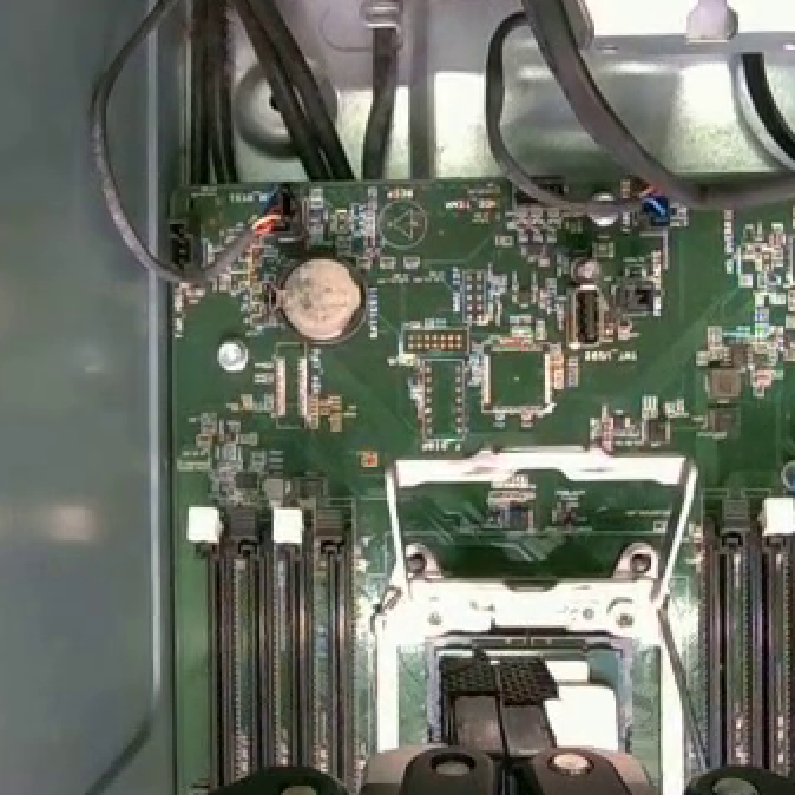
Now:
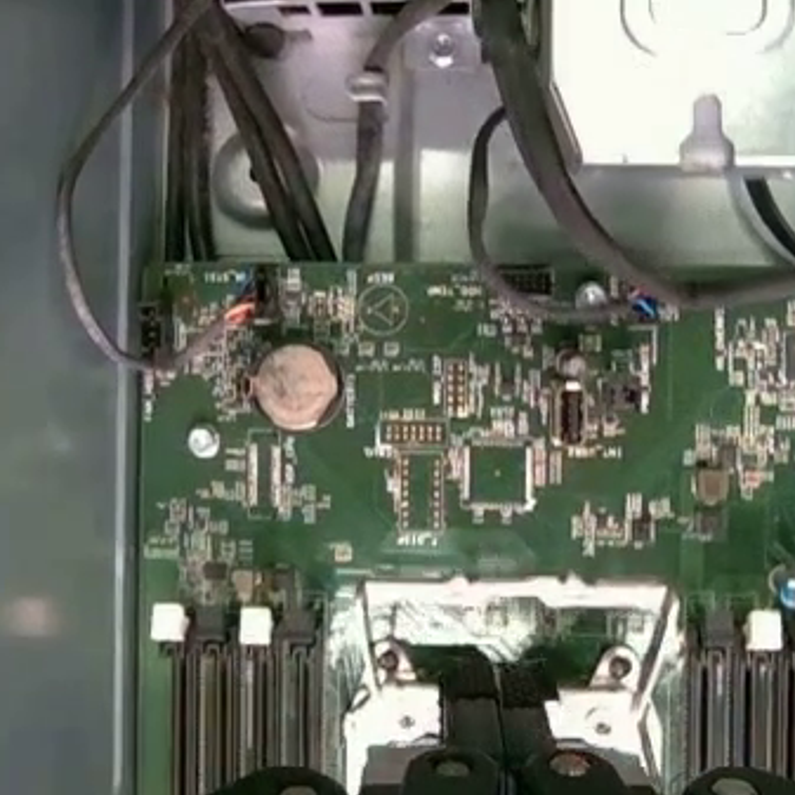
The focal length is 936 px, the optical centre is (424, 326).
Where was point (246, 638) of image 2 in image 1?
[279, 538]
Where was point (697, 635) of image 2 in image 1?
[714, 527]
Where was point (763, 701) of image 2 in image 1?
[779, 589]
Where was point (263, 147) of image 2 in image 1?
[282, 75]
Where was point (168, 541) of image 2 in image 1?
[200, 453]
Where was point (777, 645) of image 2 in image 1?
[791, 529]
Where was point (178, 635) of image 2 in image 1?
[213, 537]
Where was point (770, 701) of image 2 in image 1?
[786, 589]
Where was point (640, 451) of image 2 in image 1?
[654, 353]
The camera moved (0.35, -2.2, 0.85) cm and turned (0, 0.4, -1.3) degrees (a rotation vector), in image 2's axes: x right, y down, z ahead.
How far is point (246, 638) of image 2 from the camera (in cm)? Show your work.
Match in image 1: (279, 538)
Lens distortion: small
Corrected for the turn = (279, 538) rotated by (0, -0.4, 1.3) degrees = (268, 535)
Shift in y = 535 − 638 = -103 px
Pixels from centre = 535 − 326 = 209 px
Depth = (focal length × move down − pixels from centre × move ahead) / shift = (936 × (-2.2) − 209 × 0.85) / (-103) = (-2059.2 − 177.65) / (-103) = -2236.85 / (-103) = 21.7 cm
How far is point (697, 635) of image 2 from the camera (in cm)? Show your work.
Match in image 1: (714, 527)
Lens distortion: small
Corrected for the turn = (714, 527) rotated by (0, -0.4, 1.3) degrees = (702, 533)
Shift in y = 533 − 635 = -102 px
Pixels from centre = 533 − 326 = 207 px
Depth = (focal length × move down − pixels from centre × move ahead) / shift = (936 × (-2.2) − 207 × 0.85) / (-102) = (-2059.2 − 175.95) / (-102) = -2235.15 / (-102) = 21.9 cm
